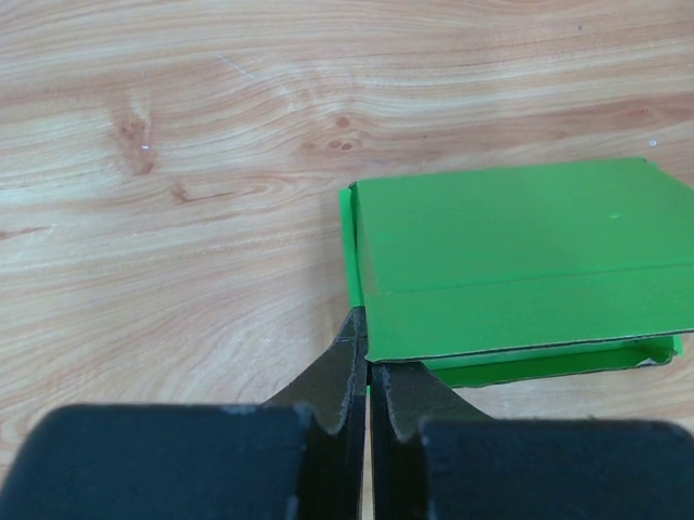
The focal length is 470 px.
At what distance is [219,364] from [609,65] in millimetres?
225

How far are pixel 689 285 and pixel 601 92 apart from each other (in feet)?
0.457

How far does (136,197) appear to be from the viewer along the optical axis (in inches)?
8.22

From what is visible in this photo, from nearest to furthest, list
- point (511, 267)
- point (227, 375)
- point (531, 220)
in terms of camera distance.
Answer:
point (511, 267), point (531, 220), point (227, 375)

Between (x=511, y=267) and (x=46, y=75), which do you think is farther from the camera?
(x=46, y=75)

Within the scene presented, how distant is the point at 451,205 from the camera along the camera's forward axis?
6.29 inches

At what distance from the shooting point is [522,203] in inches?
6.18

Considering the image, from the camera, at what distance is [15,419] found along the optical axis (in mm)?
200

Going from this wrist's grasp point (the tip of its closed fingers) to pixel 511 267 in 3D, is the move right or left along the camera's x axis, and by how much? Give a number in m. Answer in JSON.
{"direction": "right", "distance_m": 0.036}

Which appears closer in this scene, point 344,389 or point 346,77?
point 344,389

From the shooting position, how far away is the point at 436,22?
217 millimetres

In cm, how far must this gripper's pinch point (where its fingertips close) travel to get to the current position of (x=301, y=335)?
6.1

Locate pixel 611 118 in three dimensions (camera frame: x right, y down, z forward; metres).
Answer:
(0.124, -0.066, 0.212)

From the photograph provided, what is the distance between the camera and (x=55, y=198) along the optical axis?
209 millimetres

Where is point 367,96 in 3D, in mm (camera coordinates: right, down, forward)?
(9, -74, 213)

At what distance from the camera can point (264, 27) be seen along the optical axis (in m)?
0.216

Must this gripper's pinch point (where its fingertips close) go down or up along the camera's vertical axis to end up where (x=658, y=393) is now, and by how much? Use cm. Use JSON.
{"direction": "down", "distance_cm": 4.1}

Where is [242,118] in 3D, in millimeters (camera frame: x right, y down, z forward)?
(-46, -63, 212)

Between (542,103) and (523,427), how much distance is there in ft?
0.705

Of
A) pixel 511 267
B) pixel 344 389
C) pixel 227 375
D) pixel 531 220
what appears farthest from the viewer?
pixel 227 375

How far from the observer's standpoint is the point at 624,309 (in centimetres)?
10.4

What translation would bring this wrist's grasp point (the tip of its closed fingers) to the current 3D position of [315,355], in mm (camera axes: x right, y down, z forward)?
(-21, 22, 53)

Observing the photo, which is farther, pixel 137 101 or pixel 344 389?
pixel 137 101

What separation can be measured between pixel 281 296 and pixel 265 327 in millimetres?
15

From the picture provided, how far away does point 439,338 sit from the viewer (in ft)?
0.328

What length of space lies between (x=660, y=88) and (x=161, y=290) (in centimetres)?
24.8

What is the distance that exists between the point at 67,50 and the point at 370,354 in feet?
0.678
